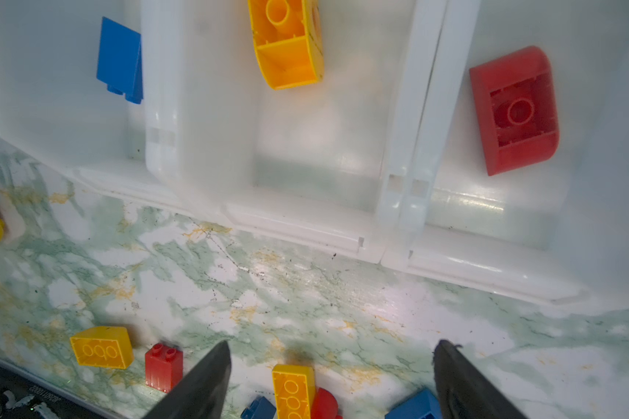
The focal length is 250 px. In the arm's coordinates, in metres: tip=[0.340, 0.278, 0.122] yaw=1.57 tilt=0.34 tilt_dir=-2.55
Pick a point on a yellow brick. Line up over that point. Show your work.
Yellow brick: at (102, 346)
Where the gripper would land: (354, 255)
Gap right in the picture ≈ -0.259 m
Gap up in the picture ≈ -0.104 m
Picture right, in the arm's axes = (cos(yaw), sin(yaw)) = (cos(1.57), sin(1.57)) = (0.001, 1.000)
Picture up, in the arm's axes = (-sin(yaw), cos(yaw)) = (-1.000, 0.001)
Move = gap right · picture right + gap up · picture up = -0.259 · (0.001, 1.000) + (-0.104) · (-1.000, 0.001) = (0.104, -0.259) m
New position = tip + move = (0.340, 0.278) + (0.104, -0.259) = (0.444, 0.019) m
Distance to move = √(0.104² + (-0.259)²) = 0.279 m
Lined up to begin with (within 0.02 m)? 0.279 ≥ 0.02, so no
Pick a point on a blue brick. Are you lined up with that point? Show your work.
Blue brick: at (256, 416)
Where the gripper would land: (354, 255)
Gap right in the picture ≈ -0.090 m
Gap up in the picture ≈ -0.152 m
Picture right, in the arm's axes = (cos(yaw), sin(yaw)) = (cos(1.57), sin(1.57)) = (0.001, 1.000)
Picture up, in the arm's axes = (-sin(yaw), cos(yaw)) = (-1.000, 0.001)
Move = gap right · picture right + gap up · picture up = -0.090 · (0.001, 1.000) + (-0.152) · (-1.000, 0.001) = (0.152, -0.090) m
New position = tip + move = (0.340, 0.278) + (0.152, -0.090) = (0.492, 0.188) m
Distance to move = √(0.152² + (-0.090)²) = 0.177 m
Lined up (within 0.02 m)? 0.177 ≥ 0.02, so no
